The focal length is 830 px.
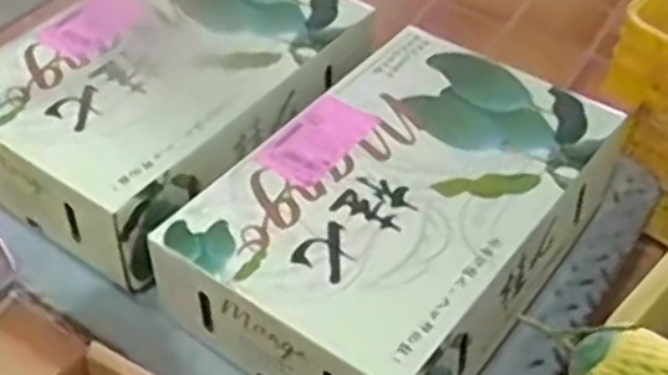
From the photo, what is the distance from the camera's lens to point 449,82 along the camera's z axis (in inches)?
37.94

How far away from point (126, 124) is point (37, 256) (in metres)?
0.181

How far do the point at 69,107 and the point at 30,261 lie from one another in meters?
0.177

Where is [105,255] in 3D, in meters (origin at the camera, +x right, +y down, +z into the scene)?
(-0.234, 0.070, 0.853)

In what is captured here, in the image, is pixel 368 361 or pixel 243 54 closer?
pixel 368 361

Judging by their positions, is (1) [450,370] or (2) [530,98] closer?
(1) [450,370]

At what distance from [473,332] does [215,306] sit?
0.256 meters

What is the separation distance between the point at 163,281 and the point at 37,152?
0.188 m

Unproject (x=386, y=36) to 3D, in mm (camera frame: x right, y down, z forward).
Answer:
(112, -322, 1775)

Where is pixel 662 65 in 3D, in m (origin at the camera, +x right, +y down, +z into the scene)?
(0.413, -0.154, 1.036)

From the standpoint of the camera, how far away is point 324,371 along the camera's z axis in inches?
27.65

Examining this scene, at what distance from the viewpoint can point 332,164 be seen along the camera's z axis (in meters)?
0.855

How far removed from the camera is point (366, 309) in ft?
2.335

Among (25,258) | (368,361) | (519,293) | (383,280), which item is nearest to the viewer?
(368,361)

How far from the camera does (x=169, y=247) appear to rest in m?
0.777

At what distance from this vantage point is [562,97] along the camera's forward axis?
3.050ft

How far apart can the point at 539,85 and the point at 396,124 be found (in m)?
0.184

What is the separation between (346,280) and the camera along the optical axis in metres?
0.739

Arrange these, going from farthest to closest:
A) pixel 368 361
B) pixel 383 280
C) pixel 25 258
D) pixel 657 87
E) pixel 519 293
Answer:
1. pixel 657 87
2. pixel 25 258
3. pixel 519 293
4. pixel 383 280
5. pixel 368 361

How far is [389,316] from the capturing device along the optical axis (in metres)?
0.705

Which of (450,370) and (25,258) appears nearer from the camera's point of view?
(450,370)

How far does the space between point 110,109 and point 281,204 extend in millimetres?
236

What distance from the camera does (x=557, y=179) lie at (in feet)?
2.753
